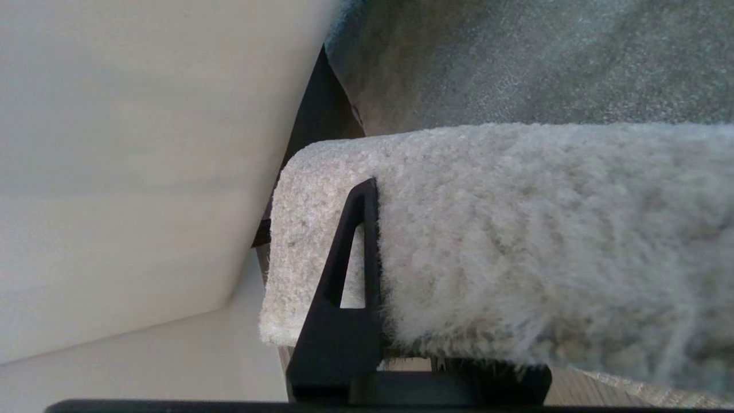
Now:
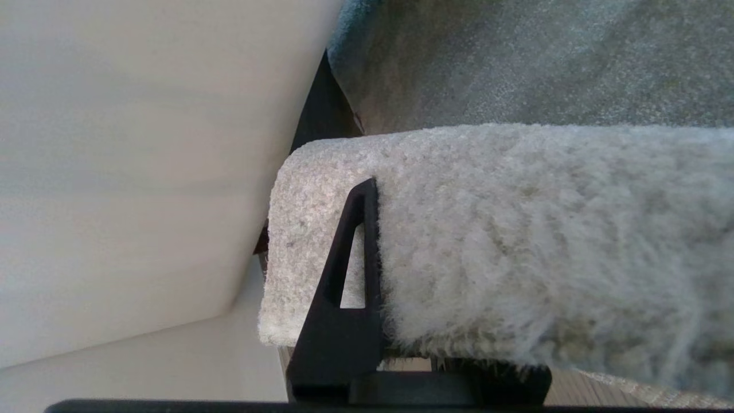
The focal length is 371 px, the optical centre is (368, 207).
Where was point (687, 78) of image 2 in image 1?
[701, 73]
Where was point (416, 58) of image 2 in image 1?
[415, 49]
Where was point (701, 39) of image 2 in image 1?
[717, 32]
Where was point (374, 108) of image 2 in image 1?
[372, 100]
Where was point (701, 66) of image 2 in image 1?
[716, 60]
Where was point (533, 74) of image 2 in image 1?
[538, 67]
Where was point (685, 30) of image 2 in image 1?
[700, 21]
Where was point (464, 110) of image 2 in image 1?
[465, 104]
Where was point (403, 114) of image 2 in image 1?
[403, 107]
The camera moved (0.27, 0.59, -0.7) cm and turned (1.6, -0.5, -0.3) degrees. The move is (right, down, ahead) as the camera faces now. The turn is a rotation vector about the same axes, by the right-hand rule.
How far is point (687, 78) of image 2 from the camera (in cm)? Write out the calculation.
In image 1: (701, 73)
Lens distortion: small
With the camera's turn undone = (701, 73) rotated by (-1.6, 0.5, 0.3) degrees = (704, 85)
Disparity in x = 704 - 687 = 17 px
Pixels from centre = 704 - 368 = 336 px
Depth = (focal length * move right - pixels from centre * move ahead) / disparity = (371 * 0.27 - 336 * (-0.7)) / 17 = (100.17 - (-235.2)) / 17 = 335.37 / 17 = 19.7 cm
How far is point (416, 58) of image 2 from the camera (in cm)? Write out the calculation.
In image 1: (415, 49)
Lens distortion: small
With the camera's turn undone = (415, 49) rotated by (-1.6, 0.5, 0.3) degrees = (419, 61)
Disparity in x = 419 - 416 = 3 px, too small to triangulate
Depth ≈ 38.0 cm
